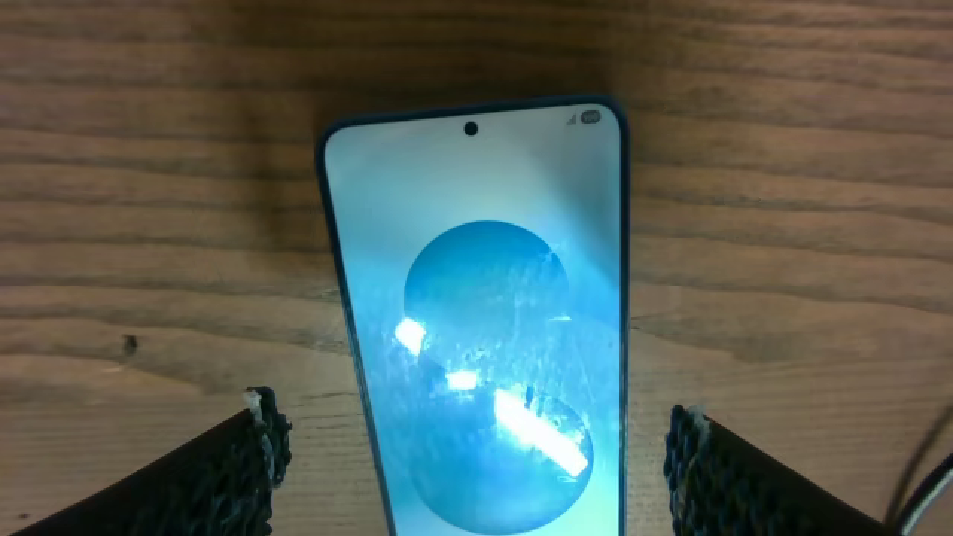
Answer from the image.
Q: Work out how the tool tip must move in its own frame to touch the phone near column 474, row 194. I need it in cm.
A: left: 0.1 centimetres / up: 3.6 centimetres / forward: 4.3 centimetres
